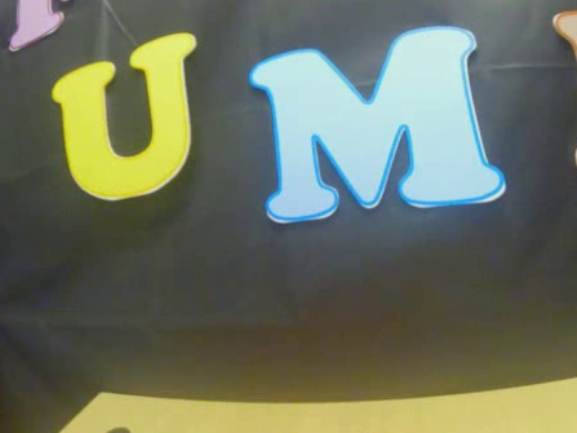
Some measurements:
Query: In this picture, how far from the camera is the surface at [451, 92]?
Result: 65.4cm
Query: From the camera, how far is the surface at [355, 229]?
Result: 69.8cm
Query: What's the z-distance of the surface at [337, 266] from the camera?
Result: 71.1cm
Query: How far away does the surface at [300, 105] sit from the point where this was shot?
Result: 72.7cm
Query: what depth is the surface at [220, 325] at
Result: 77.8cm
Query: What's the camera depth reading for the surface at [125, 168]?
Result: 81.0cm
